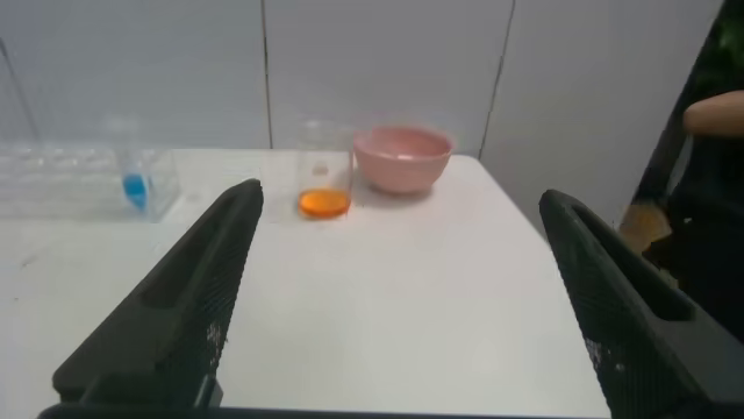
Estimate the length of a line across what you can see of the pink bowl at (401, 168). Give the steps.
True span ≈ 12.5 cm
Opposite edges: (357, 160), (448, 160)
Apparent span = 448 - 357 = 91 px
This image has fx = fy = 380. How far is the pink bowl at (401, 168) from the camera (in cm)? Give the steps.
Distance from the camera = focal length · true span / apparent span = 380 · 12.5 / 91 = 52.2 cm
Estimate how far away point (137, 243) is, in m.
0.425
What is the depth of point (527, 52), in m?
0.651
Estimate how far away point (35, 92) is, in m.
0.612
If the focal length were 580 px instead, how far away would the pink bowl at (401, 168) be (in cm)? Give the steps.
Distance from the camera = focal length · true span / apparent span = 580 · 12.5 / 91 = 79.7 cm
